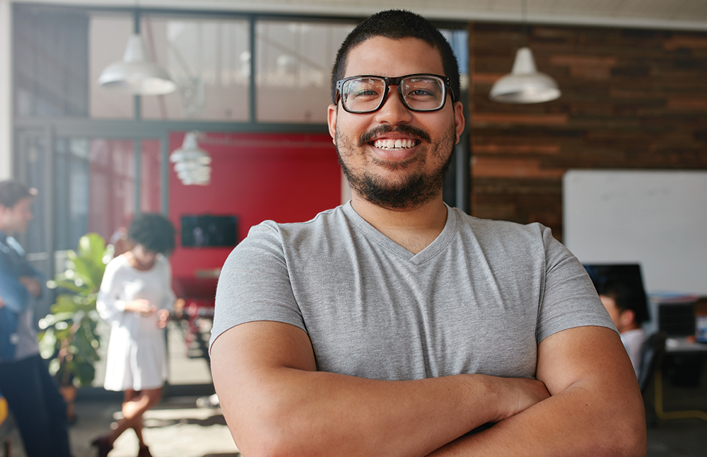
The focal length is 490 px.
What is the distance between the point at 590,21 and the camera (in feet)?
15.5

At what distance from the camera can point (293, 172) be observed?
20.6 ft

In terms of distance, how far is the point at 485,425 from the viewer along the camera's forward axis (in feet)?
3.07

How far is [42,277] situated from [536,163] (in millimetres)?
4135

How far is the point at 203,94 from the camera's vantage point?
456cm

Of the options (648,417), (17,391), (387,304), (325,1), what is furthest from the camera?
(325,1)

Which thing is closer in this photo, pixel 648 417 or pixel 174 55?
pixel 648 417

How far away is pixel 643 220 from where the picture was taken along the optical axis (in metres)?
4.68

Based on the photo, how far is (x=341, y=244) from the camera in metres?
1.05

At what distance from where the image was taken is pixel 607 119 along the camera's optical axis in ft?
15.5

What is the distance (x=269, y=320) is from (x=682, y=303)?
3928mm

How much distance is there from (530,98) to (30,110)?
4.34 meters

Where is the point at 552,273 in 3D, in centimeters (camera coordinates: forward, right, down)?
(106, 44, 10)

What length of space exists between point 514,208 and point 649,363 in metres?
1.86

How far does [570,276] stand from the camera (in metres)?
1.06

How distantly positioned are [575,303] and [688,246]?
463 centimetres

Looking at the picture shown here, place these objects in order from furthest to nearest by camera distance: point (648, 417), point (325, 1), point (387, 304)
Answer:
point (325, 1)
point (648, 417)
point (387, 304)

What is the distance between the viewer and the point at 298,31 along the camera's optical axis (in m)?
4.63

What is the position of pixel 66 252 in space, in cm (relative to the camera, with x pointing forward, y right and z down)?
(448, -264, 22)

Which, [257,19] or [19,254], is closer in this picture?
[19,254]

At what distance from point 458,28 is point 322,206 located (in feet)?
9.05

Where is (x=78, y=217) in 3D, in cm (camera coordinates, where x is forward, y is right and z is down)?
(449, -254, -10)

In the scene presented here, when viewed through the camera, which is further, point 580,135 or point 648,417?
point 580,135
